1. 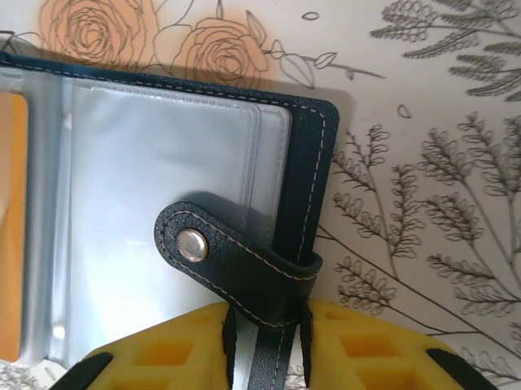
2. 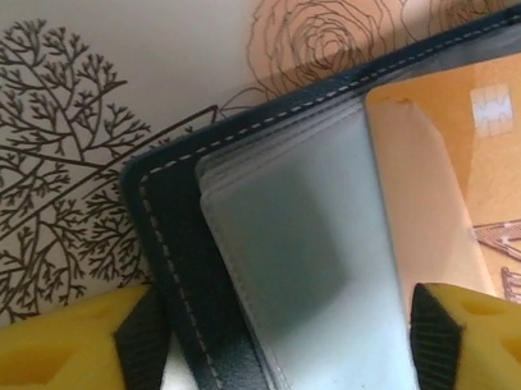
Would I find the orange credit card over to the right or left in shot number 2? right
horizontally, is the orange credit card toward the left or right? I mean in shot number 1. left
